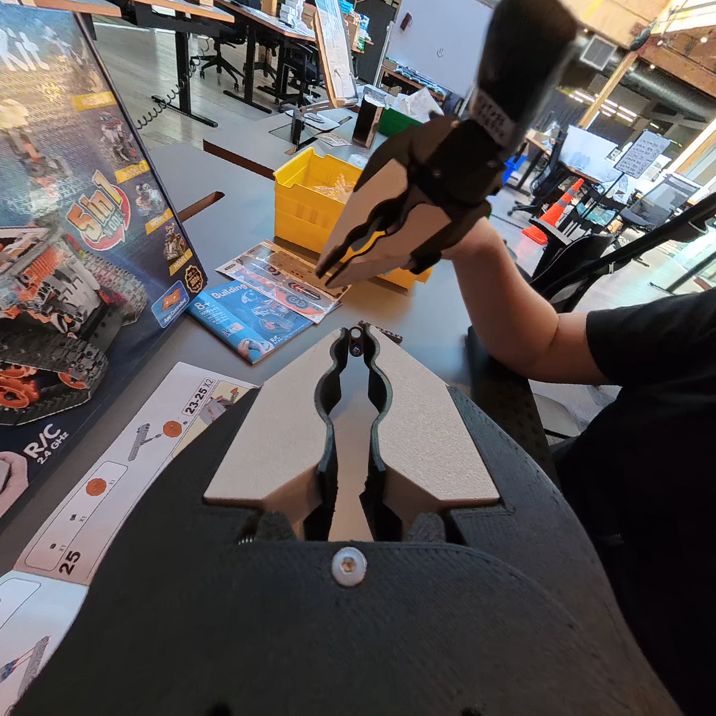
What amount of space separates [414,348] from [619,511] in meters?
0.295

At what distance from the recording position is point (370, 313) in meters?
0.479

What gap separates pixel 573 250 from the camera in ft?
3.220

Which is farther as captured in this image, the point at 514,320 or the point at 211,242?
the point at 211,242

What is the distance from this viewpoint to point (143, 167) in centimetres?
27.4

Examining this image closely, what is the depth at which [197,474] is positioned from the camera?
0.228ft

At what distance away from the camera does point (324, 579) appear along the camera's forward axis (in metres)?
0.049

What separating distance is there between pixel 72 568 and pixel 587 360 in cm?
53.9

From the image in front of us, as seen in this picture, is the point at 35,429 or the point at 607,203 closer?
the point at 35,429

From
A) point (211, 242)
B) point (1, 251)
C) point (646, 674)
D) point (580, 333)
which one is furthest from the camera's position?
point (211, 242)

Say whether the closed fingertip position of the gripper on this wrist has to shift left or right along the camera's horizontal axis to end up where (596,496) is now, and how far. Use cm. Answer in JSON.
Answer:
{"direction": "right", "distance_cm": 27.2}

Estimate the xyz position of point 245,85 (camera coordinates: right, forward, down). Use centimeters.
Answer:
(-126.8, 340.0, -308.8)

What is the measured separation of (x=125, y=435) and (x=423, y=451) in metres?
0.280

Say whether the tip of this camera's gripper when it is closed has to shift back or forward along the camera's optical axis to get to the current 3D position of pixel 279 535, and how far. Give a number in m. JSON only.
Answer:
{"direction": "back", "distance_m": 0.095}

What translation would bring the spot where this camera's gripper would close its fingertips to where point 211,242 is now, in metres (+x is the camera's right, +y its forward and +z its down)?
(-0.227, 0.313, -0.165)

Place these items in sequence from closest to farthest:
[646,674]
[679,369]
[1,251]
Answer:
1. [646,674]
2. [1,251]
3. [679,369]

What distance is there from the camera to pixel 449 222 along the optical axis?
0.219m

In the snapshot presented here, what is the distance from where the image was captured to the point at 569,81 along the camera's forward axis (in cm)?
498.9

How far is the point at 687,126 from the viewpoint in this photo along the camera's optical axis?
190.82 inches

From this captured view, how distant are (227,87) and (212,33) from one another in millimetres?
1928

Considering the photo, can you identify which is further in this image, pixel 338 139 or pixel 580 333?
pixel 338 139

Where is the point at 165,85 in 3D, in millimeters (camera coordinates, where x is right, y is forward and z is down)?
(-1913, 2978, -2700)

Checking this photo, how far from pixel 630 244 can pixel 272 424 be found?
1126 millimetres

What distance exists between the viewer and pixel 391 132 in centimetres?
144.8

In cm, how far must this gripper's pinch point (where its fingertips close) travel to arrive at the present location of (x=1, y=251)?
21.9

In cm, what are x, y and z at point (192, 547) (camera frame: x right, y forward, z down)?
(-3.1, 5.6, 3.6)

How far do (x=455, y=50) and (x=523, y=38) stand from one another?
12.876 ft
